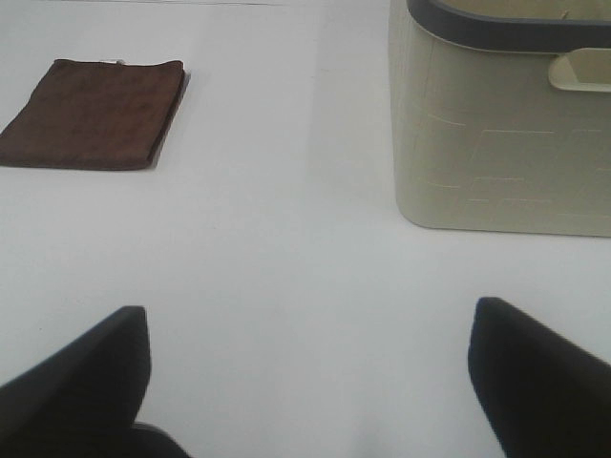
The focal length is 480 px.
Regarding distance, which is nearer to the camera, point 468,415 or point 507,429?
point 507,429

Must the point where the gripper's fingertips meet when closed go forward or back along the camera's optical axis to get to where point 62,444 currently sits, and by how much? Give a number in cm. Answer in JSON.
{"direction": "back", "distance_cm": 4.1}

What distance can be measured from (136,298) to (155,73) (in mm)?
296

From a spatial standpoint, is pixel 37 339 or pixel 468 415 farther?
pixel 37 339

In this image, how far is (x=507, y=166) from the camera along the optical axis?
1.174 feet

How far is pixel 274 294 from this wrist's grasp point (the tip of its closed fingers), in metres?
0.28

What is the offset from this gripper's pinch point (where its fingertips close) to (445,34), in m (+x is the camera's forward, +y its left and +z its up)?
(0.162, -0.082, 0.136)

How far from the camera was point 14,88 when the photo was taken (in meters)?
0.58

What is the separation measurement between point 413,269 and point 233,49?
15.30 inches

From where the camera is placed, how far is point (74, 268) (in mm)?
419

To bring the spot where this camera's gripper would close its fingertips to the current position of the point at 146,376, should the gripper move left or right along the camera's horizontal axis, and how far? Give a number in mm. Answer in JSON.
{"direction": "left", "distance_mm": 39}

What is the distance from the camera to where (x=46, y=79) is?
22.59 inches

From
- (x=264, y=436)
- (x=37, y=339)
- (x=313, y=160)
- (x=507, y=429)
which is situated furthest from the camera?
(x=313, y=160)

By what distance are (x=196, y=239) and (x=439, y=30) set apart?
0.27 meters

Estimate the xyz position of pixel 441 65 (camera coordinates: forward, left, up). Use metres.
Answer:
(0.302, -0.085, 0.093)

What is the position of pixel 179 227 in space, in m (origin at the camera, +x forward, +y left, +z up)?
(0.445, 0.117, -0.014)

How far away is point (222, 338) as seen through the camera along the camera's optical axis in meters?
0.38

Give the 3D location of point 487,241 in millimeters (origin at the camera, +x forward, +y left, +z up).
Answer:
(430, -163, -26)

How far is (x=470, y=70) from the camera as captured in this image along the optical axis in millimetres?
293

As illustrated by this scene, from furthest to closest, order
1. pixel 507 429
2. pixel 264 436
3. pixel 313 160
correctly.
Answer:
pixel 313 160 > pixel 264 436 > pixel 507 429

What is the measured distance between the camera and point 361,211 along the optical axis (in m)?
0.45

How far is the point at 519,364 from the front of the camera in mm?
97

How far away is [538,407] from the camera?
91 millimetres

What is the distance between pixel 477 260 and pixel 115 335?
0.37 metres

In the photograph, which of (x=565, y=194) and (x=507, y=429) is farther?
(x=565, y=194)

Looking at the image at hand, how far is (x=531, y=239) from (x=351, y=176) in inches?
6.86

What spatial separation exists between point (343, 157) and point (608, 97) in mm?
250
